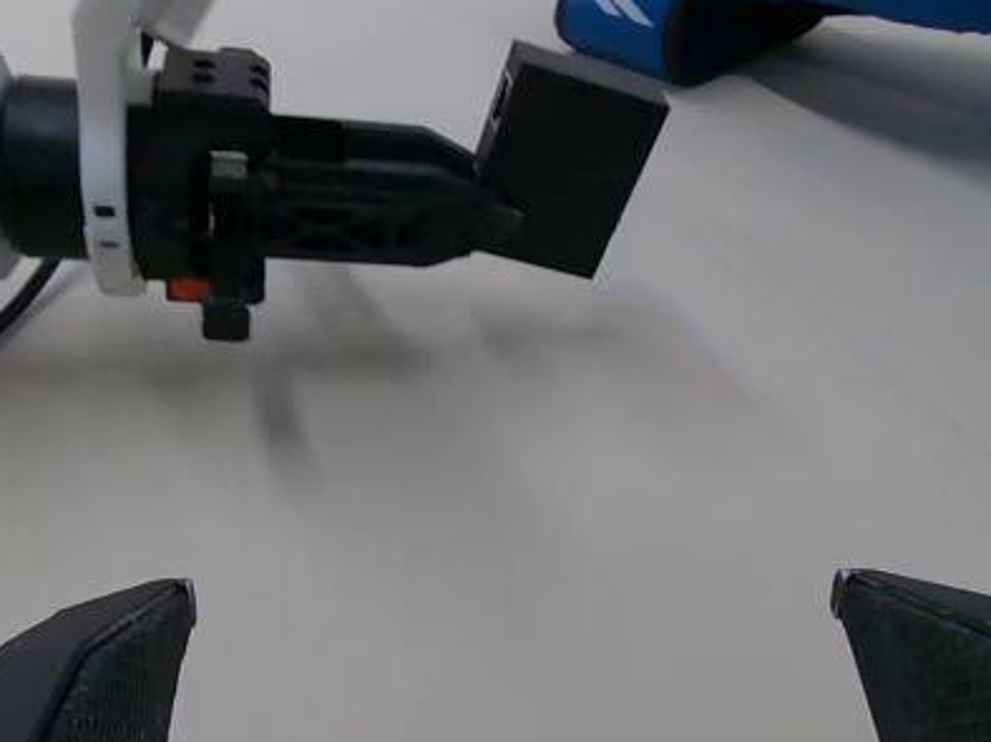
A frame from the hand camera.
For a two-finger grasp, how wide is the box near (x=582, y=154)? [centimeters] I'd put it at 4.7 centimetres.
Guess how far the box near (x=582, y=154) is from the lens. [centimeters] The box near (x=582, y=154) sits about 28.3 centimetres away.
